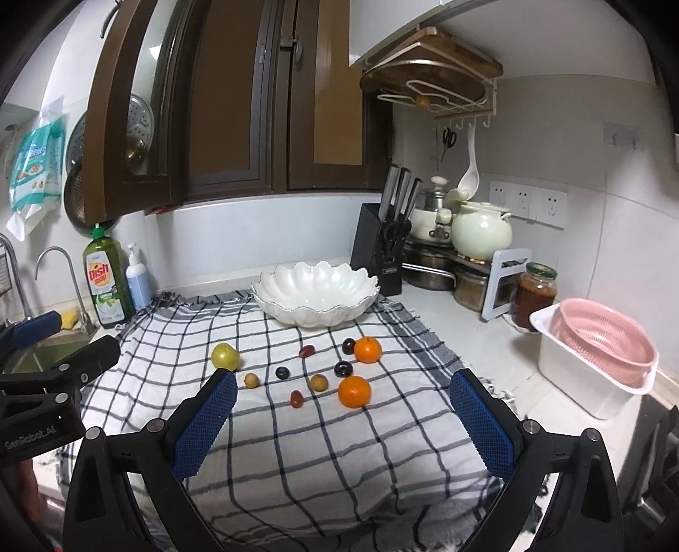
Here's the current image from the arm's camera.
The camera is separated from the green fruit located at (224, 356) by 36.9 centimeters.
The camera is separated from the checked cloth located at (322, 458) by 25.4 centimeters.
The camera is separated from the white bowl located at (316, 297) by 64.5 centimeters.
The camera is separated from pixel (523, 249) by 52.0 centimeters.
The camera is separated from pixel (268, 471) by 23.0 centimeters.
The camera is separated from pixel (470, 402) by 8.8 centimeters.
